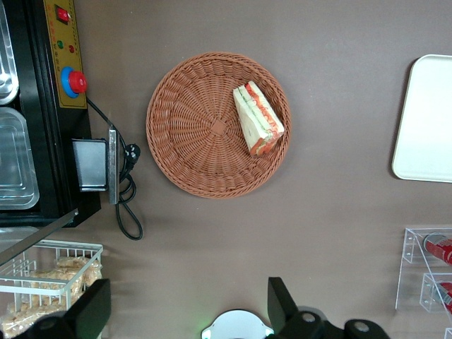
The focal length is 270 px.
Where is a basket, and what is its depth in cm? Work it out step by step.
Pixel: (191, 135)
Edges: (145, 125), (291, 125)
Apparent size = 291 - 145 = 146 px
True size ≈ 29.1 cm
Distance from the camera = focal length × true size / apparent size = 270 × 29.1 / 146 = 53.8 cm
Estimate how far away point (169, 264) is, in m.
0.67
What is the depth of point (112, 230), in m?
0.65
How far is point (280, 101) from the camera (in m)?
0.54
